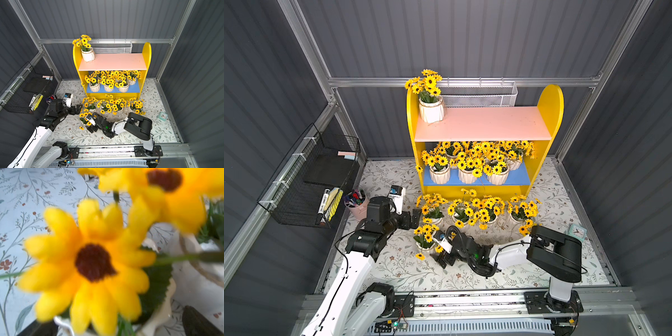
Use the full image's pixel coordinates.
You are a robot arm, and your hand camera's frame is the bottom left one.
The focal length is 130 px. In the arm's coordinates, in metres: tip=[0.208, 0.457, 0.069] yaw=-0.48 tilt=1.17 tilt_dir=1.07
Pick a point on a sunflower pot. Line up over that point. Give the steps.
Sunflower pot: pixel (158, 323)
Going straight down, the gripper lands at: (120, 327)
Offset right in the picture: about 0.018 m
Offset up in the picture: about -0.009 m, after correcting for the viewing angle (in raw pixels, the point is above the landing spot)
Picture right, in the arm's axes = (cos(yaw), sin(yaw)) = (cos(-0.48), sin(-0.48)) = (0.887, -0.462)
Picture up, in the arm's axes = (-sin(yaw), cos(yaw)) = (0.462, 0.887)
Move = offset right * picture right + offset up * picture up = 0.018 * (0.887, -0.462) + (-0.009) * (0.462, 0.887) = (0.012, -0.016) m
Goal = tip + move = (0.208, 0.457) + (0.012, -0.016) = (0.220, 0.441) m
Distance to move = sqrt(0.012^2 + (-0.016)^2) = 0.02000 m
Lined up before the move (within 0.02 m)? 0.02000 >= 0.02, so no
